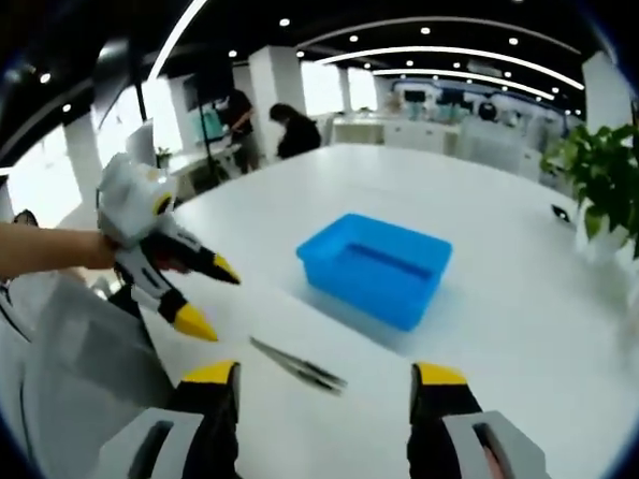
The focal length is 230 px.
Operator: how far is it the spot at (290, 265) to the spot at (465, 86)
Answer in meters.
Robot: 5.460 meters
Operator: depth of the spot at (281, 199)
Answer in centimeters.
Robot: 58.6 centimeters
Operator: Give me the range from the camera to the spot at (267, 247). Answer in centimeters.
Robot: 39.7 centimeters
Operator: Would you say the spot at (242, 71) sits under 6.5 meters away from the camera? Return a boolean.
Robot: true
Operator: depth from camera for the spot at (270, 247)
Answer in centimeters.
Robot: 39.6 centimeters
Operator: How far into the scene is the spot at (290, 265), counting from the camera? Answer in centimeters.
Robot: 34.6 centimeters
